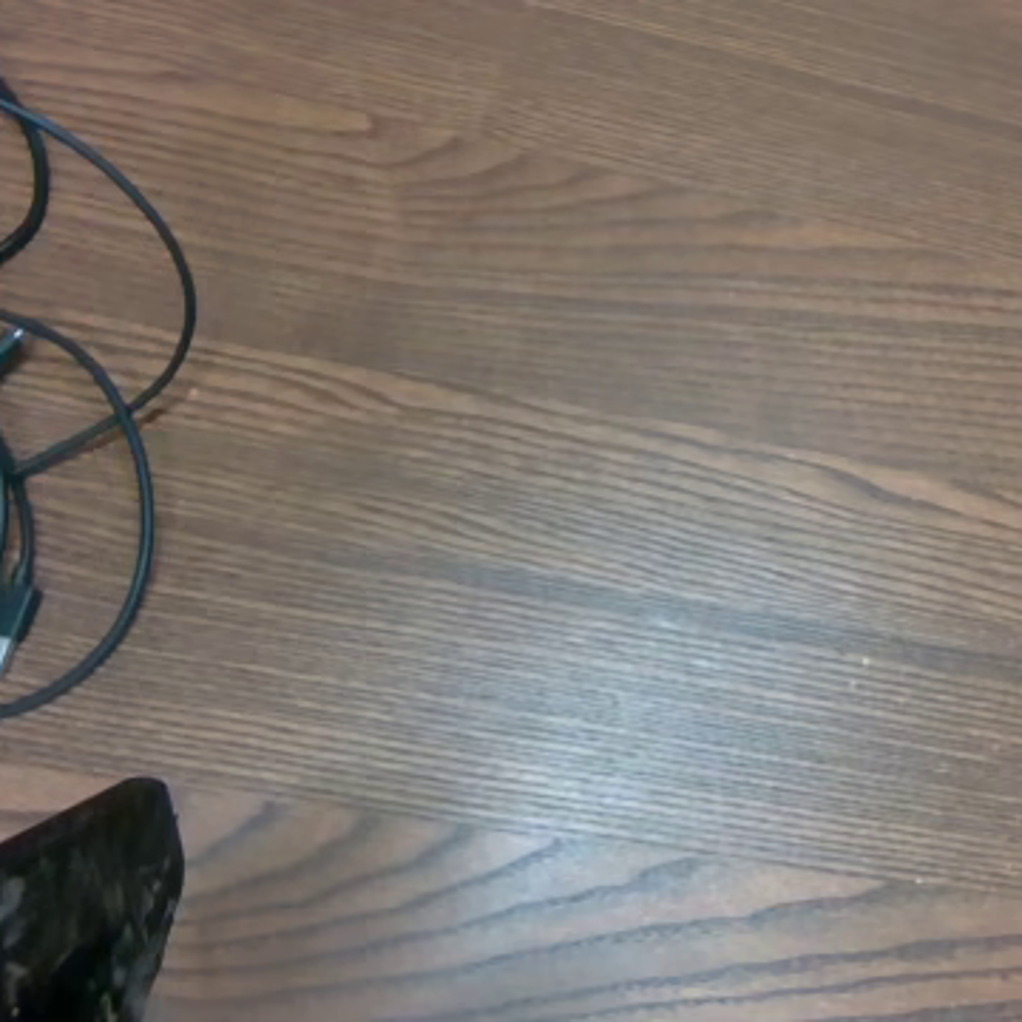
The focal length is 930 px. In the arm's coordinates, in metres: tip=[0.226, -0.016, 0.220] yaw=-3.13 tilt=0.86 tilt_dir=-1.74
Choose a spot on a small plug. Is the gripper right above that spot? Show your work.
Small plug: at (9, 608)
Spot straight below the gripper: (491, 867)
Gap right in the picture ≈ -0.161 m
Gap up in the picture ≈ 0.076 m
Picture right, in the arm's axes = (cos(yaw), sin(yaw)) = (cos(-3.13), sin(-3.13)) = (-1.000, -0.012)
Picture up, in the arm's axes = (-sin(yaw), cos(yaw)) = (0.012, -1.000)
Move = gap right * picture right + gap up * picture up = -0.161 * (-1.000, -0.012) + 0.076 * (0.012, -1.000) = (0.162, -0.074) m
New position = tip + move = (0.226, -0.016) + (0.162, -0.074) = (0.388, -0.090) m
Distance to move = sqrt(0.162^2 + (-0.074)^2) = 0.178 m
Lined up (within 0.02 m)? 0.178 >= 0.02, so no
